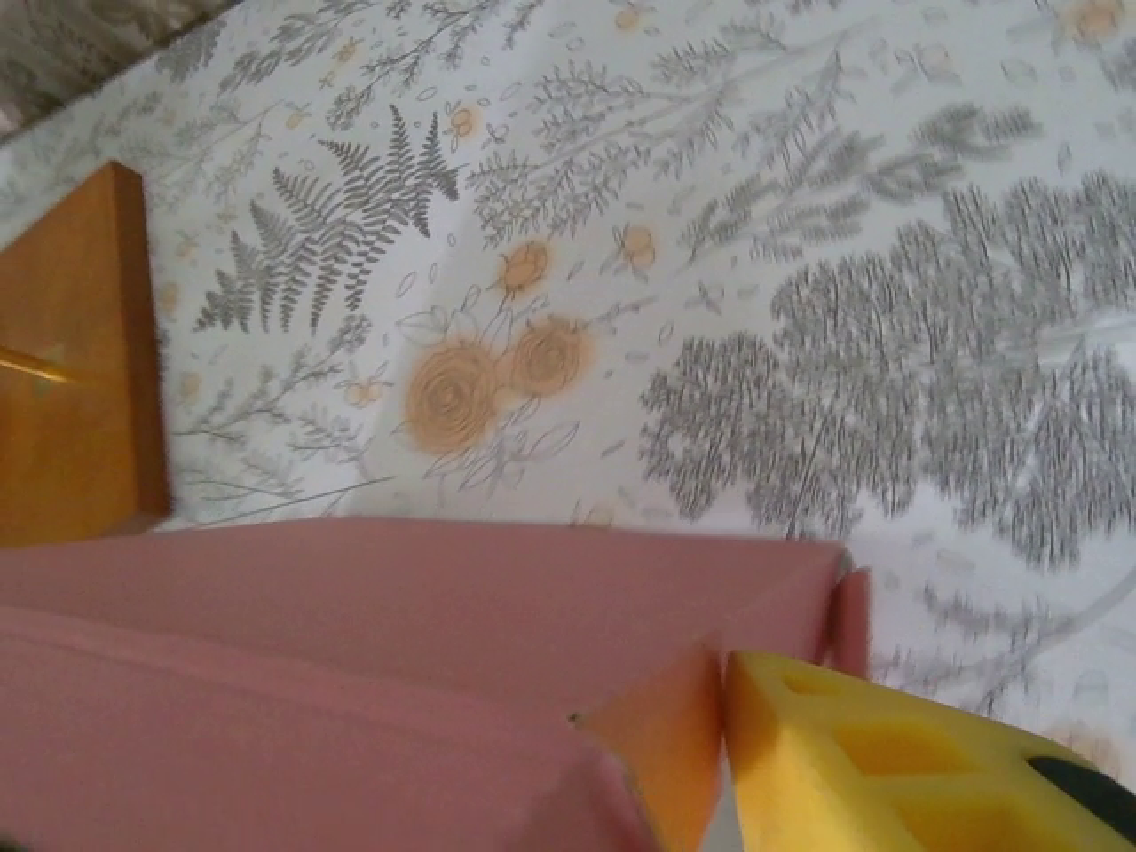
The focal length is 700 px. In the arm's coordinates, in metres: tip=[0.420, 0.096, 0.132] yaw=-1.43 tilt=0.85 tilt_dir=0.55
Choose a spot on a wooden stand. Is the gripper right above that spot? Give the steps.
Wooden stand: at (80, 409)
Going straight down, the gripper lands at: (751, 667)
Offset right in the image: about -0.308 m
Offset up in the image: about 0.119 m
Image right, in the arm's axes = (cos(yaw), sin(yaw)) = (cos(-1.43), sin(-1.43)) = (0.140, -0.990)
Image up, in the arm's axes = (-sin(yaw), cos(yaw)) = (0.990, 0.140)
Move = offset right * image right + offset up * image up = -0.308 * (0.140, -0.990) + 0.119 * (0.990, 0.140) = (0.075, 0.322) m
Target = tip + move = (0.420, 0.096) + (0.075, 0.322) = (0.495, 0.418) m
Distance to move = sqrt(0.075^2 + 0.322^2) = 0.331 m
Lined up (within 0.02 m)? 0.331 >= 0.02, so no
